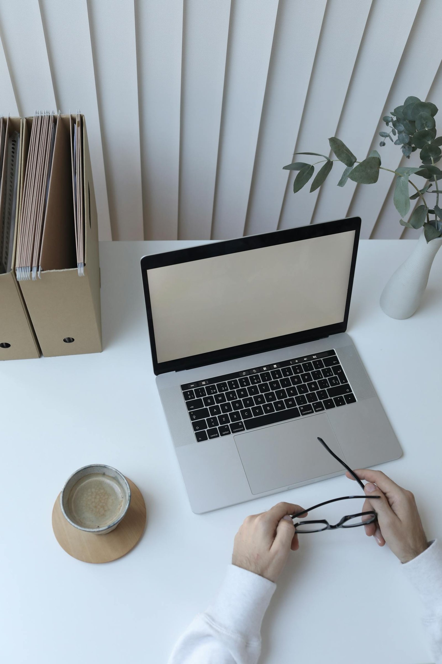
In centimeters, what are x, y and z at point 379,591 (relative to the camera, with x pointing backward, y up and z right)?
(-73, -37, 23)

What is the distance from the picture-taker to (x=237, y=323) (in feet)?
2.91

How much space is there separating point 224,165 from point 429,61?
1.69 feet

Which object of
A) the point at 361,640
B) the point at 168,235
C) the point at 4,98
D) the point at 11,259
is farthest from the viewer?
the point at 168,235

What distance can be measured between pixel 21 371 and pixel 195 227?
0.72m

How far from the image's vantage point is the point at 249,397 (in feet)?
2.88

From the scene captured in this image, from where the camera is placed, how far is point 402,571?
736mm

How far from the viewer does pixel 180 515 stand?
0.78 m

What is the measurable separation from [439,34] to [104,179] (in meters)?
0.82

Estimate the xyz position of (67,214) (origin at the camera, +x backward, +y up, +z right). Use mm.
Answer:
(-880, 204, -266)

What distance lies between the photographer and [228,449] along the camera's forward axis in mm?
828

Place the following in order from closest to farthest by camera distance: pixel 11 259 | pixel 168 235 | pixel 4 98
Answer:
pixel 11 259
pixel 4 98
pixel 168 235

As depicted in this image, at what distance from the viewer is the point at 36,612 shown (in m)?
0.69

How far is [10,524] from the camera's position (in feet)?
2.47

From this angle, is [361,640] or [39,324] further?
[39,324]

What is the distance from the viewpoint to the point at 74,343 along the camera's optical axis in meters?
0.90

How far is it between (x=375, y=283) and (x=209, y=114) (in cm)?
54

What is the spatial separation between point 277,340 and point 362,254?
0.36 meters

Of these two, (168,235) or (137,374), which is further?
(168,235)

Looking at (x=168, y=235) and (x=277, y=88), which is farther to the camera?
(x=168, y=235)

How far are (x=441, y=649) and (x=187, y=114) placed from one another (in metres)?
1.11

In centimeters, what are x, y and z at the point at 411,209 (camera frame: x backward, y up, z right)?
(-153, 37, 57)

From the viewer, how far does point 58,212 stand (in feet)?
2.71
